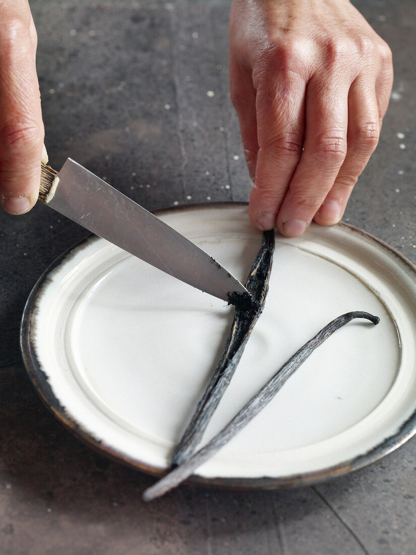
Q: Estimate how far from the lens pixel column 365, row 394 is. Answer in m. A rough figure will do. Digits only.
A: 0.33
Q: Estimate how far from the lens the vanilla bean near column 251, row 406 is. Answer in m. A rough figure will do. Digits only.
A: 0.32
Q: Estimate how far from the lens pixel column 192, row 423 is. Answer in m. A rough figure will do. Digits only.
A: 0.32
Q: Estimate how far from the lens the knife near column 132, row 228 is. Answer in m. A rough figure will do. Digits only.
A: 0.35
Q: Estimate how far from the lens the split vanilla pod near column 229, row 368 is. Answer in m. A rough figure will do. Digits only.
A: 0.34
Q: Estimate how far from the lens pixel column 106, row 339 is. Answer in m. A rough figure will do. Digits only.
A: 0.35
